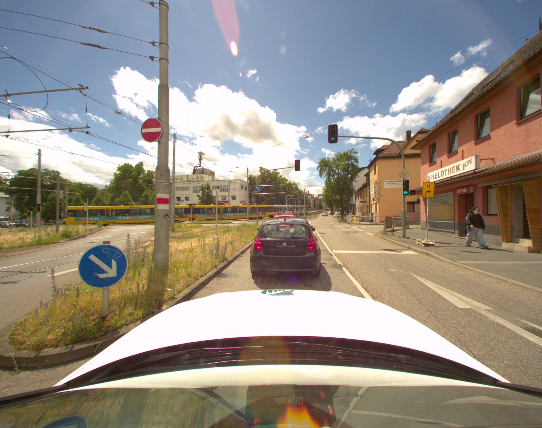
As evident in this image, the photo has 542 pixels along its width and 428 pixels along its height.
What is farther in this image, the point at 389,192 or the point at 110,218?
the point at 110,218

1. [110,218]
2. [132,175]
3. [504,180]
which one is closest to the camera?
[504,180]

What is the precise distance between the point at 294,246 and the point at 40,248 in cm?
1267

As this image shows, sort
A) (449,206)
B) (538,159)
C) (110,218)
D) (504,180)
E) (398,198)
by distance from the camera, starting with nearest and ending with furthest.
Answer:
(538,159) → (504,180) → (449,206) → (398,198) → (110,218)

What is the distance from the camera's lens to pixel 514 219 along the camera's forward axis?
26.0 feet

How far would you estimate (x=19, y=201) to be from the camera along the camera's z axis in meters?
62.9

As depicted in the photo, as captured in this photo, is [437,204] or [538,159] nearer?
[538,159]

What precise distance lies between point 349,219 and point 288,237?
1077 inches

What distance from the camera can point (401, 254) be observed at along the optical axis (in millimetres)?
7340

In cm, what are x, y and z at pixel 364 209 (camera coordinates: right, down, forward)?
(1608, -68, 3645)

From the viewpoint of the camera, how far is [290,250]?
4482 millimetres

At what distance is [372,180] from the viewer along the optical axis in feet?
97.9

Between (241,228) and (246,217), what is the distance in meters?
31.2

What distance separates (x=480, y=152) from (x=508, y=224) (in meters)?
3.62

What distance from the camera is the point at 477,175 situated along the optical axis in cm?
845

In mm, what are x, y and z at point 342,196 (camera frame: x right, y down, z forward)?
(12151, -2870, 36510)

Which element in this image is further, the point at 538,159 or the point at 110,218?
the point at 110,218

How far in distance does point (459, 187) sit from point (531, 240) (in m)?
4.71

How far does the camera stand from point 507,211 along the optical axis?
8.09 meters

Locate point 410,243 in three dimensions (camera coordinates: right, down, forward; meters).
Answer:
(6.10, 1.35, 9.10)

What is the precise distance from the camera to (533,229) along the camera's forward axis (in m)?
6.98

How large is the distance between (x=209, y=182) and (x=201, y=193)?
4892 millimetres

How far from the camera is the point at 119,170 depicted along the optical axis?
68.9 m
